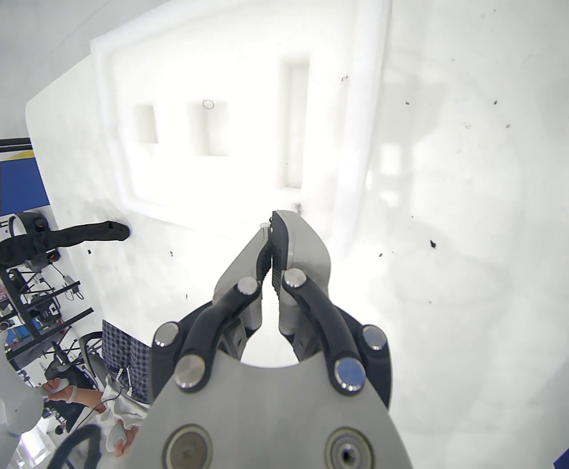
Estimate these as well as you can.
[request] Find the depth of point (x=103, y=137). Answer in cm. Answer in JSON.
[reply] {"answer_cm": 32.9}
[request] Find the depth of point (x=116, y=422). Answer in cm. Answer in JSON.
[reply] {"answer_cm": 73.0}
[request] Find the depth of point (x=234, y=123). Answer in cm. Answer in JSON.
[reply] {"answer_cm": 19.2}
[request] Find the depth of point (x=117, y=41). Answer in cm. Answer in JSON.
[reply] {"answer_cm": 20.9}
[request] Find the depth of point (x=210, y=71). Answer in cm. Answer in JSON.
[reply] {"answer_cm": 18.5}
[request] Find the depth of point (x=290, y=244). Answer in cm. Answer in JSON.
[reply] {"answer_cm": 8.8}
